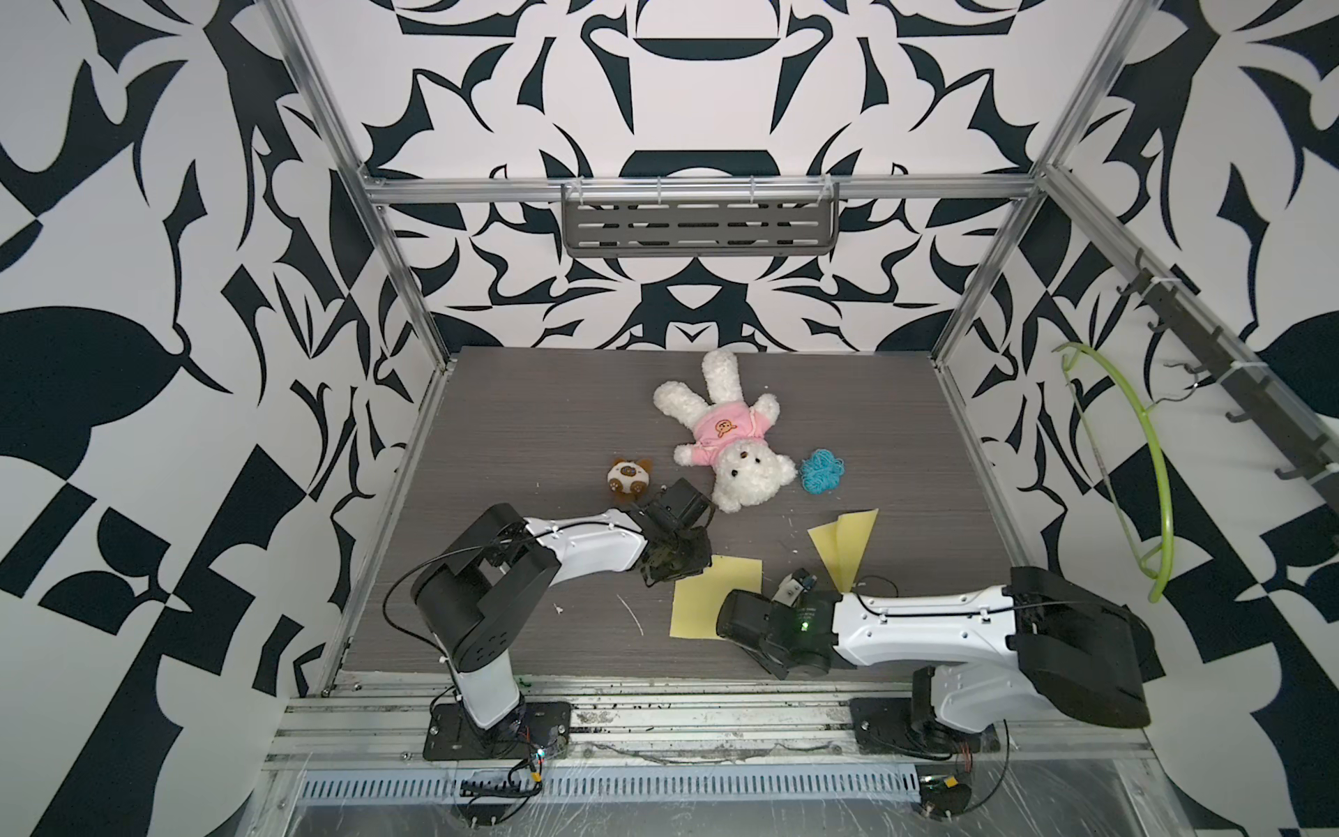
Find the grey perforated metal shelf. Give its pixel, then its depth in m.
(653, 217), 0.947 m
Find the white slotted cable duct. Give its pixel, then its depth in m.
(738, 782), 0.717 m
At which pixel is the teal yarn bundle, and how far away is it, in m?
(821, 473), 1.000 m
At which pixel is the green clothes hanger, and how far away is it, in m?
(1142, 564), 0.689 m
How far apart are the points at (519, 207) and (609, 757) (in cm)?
91.8
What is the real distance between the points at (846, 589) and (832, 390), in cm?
47.5
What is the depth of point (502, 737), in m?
0.653
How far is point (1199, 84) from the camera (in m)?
0.678
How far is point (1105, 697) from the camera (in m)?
0.423
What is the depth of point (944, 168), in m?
0.942
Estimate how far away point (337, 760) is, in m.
0.729
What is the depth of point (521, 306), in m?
1.171
